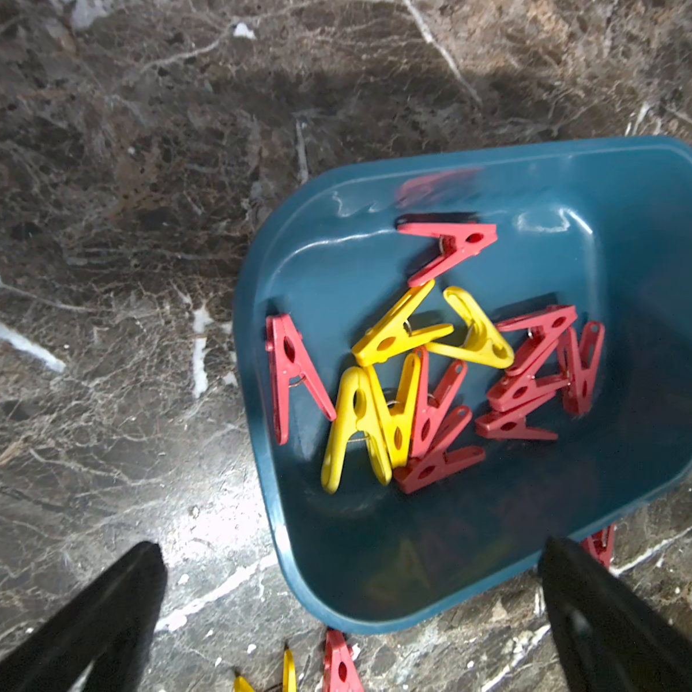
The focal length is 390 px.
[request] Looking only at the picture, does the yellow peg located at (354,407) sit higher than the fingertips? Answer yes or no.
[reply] Yes.
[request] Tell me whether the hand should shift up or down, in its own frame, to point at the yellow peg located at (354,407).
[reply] Move the gripper down.
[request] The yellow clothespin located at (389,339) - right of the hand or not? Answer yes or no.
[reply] yes
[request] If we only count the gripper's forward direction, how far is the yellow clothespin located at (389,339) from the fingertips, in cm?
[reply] 11.5 centimetres from the fingertips.
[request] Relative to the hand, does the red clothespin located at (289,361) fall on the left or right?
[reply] That's left.
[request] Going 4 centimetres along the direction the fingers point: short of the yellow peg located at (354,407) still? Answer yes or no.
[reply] yes
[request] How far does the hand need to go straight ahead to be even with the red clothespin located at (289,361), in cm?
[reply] About 9.2 centimetres along the axis.
